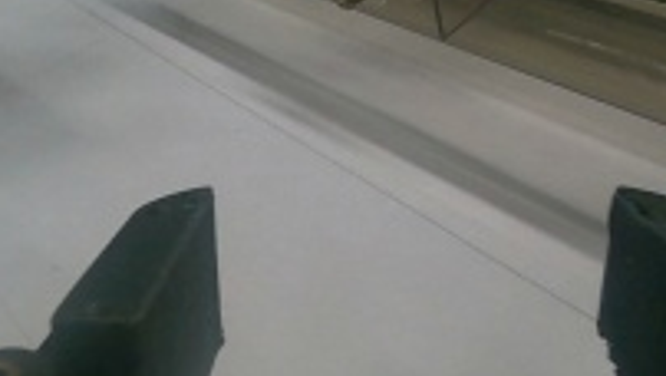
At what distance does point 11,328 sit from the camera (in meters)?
0.183

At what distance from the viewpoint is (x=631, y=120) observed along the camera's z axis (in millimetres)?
196

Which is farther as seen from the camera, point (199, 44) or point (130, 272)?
point (199, 44)

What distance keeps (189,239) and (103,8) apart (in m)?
0.245

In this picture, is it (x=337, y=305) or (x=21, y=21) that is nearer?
(x=337, y=305)

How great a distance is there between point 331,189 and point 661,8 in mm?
96

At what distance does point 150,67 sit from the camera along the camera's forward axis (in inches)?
10.22

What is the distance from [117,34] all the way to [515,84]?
157mm

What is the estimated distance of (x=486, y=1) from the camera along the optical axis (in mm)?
163

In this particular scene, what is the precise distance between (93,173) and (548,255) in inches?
5.39

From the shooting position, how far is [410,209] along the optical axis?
0.187m

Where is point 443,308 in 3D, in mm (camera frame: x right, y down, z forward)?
(25, 28, 163)

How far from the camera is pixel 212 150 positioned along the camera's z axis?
21.9 centimetres

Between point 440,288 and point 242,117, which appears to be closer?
point 440,288

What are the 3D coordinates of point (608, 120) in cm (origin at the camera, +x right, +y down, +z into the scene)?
(7.6, -1.9, 19.7)

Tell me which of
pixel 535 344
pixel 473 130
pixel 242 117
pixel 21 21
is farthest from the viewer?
pixel 21 21

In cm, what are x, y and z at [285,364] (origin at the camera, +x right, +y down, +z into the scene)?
(-1.1, 4.0, 16.0)

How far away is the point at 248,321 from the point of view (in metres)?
0.171

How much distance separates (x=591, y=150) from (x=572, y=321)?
0.056 metres

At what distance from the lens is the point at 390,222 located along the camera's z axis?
185mm

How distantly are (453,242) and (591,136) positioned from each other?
2.05 inches

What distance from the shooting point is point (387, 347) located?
0.520 ft

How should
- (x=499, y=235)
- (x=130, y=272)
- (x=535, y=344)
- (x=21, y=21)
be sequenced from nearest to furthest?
1. (x=130, y=272)
2. (x=535, y=344)
3. (x=499, y=235)
4. (x=21, y=21)
